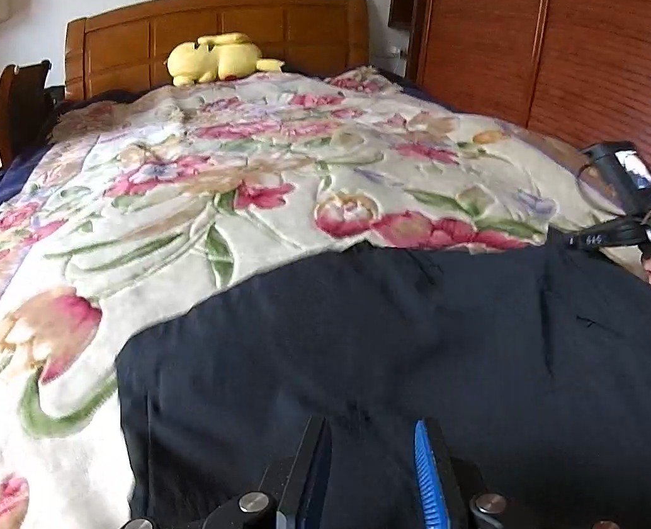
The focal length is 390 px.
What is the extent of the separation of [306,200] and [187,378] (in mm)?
324

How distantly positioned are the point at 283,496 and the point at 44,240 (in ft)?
1.875

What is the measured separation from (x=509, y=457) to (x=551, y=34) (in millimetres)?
1168

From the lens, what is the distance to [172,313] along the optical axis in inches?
12.44

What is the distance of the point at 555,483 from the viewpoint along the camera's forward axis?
0.153m

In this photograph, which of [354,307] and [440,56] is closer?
[354,307]

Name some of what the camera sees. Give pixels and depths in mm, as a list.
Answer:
- floral blanket (182, 207): 501 mm
- large black garment (446, 341): 253 mm
- red-brown wardrobe (603, 38): 692 mm
- wooden headboard (226, 18): 1409 mm
- yellow plush toy (220, 57): 1297 mm

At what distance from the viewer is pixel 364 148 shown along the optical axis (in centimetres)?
70.2

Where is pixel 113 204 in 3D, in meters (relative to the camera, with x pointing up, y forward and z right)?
(0.103, 0.532, -0.326)

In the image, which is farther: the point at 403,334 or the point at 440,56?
the point at 440,56

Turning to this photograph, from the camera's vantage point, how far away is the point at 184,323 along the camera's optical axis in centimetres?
27.6

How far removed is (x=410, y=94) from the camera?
1.348 meters

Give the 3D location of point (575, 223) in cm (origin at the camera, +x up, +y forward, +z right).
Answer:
(8.0, 51.8, 38.2)

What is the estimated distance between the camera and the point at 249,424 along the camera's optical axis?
208 mm

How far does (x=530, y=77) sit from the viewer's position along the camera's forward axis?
97.3 cm

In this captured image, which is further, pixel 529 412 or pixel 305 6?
pixel 305 6

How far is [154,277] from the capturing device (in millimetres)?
364

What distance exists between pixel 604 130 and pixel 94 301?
1.099 metres
